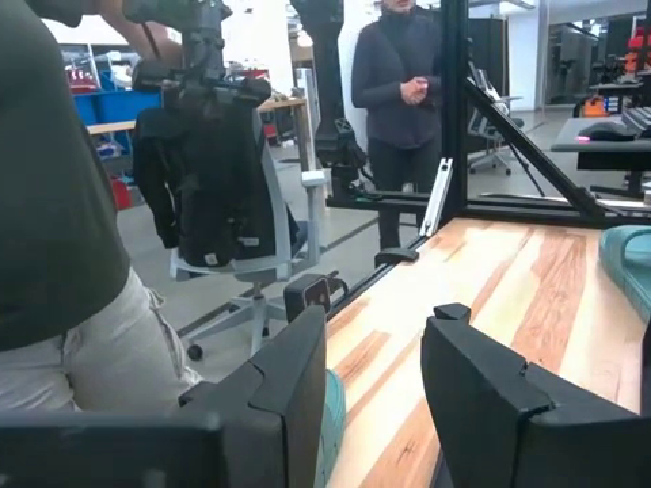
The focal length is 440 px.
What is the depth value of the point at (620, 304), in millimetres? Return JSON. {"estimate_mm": 461}
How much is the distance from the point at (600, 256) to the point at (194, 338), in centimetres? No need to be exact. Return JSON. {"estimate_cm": 177}
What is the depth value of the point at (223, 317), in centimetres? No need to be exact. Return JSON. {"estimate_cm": 210}
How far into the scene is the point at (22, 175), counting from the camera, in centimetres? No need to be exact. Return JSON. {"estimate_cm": 41}
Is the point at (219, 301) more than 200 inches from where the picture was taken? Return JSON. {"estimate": false}
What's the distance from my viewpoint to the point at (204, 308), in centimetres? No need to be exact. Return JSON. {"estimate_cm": 229}
